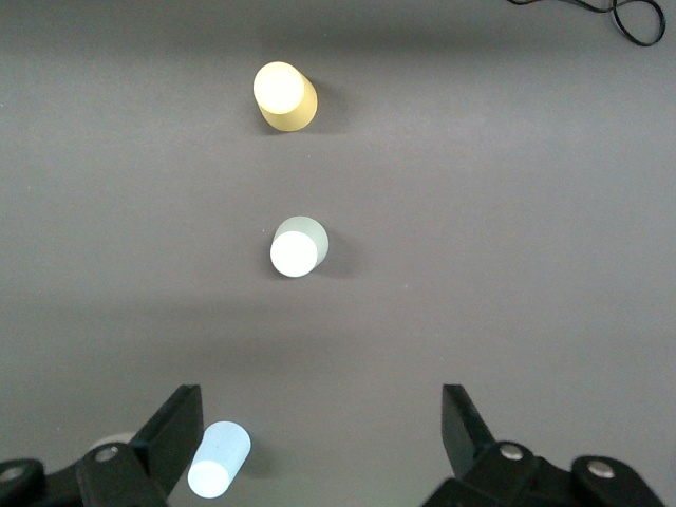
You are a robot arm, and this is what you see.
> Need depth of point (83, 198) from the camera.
57.0 cm, roughly.
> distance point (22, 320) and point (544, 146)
79.0 cm
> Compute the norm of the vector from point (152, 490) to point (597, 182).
They're about 62.9 cm apart.
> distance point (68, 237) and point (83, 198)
Around 6.3 cm, point to point.
